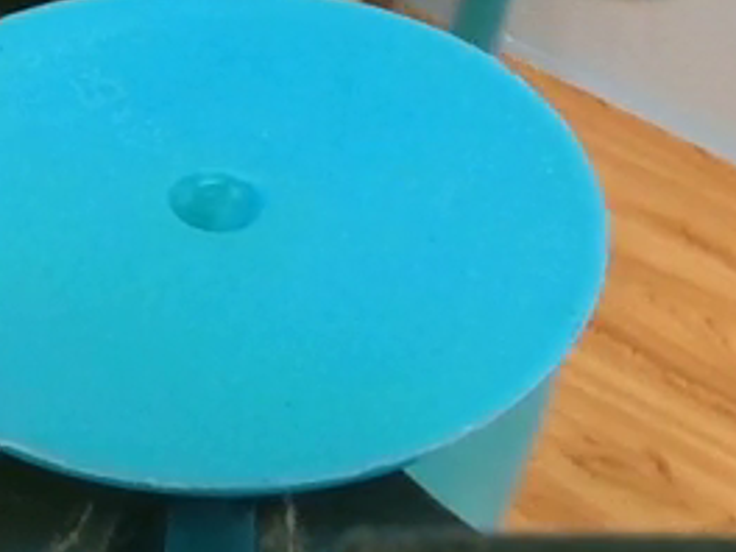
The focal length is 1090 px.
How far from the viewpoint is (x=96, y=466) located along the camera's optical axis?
83 millimetres

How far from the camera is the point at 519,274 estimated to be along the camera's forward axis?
0.101 metres

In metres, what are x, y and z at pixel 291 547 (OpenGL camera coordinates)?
(-0.005, -0.018, -0.075)

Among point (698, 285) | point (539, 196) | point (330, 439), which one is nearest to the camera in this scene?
point (330, 439)

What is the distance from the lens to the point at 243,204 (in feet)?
0.341

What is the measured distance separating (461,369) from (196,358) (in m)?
0.022

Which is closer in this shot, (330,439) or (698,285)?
(330,439)

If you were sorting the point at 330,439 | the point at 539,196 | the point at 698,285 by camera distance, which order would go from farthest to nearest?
the point at 698,285
the point at 539,196
the point at 330,439

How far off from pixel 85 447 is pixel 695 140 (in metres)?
0.698

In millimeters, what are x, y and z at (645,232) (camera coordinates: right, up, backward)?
(162, 27, -658)

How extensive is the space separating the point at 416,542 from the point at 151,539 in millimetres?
66

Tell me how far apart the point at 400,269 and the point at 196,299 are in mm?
19

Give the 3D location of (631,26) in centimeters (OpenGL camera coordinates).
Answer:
(16.8, 16.1, -70.6)

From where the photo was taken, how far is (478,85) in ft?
0.386

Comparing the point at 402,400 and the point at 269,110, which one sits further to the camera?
the point at 269,110

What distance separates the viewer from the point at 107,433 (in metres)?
0.085

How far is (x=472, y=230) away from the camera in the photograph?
104 millimetres

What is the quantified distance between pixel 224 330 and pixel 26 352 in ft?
0.055

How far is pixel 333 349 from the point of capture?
93 millimetres

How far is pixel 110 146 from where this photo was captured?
4.21 inches

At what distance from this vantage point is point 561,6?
0.713 meters

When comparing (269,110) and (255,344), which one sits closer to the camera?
(255,344)

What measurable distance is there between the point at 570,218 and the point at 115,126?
0.151ft
